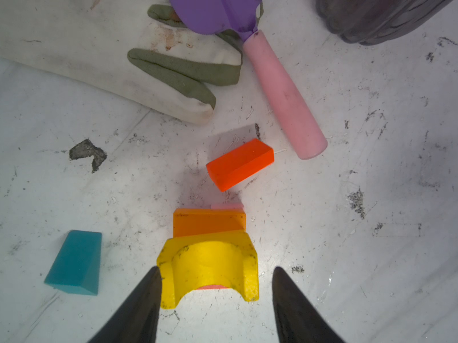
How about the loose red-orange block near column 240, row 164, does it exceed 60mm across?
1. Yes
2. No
2.
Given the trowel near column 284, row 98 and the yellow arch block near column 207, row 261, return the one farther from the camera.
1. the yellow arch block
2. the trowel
2.
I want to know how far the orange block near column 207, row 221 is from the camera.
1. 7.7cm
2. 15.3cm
2.
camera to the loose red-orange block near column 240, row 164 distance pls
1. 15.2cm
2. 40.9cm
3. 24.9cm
1.
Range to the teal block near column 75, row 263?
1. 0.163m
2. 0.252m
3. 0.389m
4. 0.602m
1.
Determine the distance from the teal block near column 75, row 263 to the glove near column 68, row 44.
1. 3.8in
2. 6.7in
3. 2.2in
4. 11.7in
2.
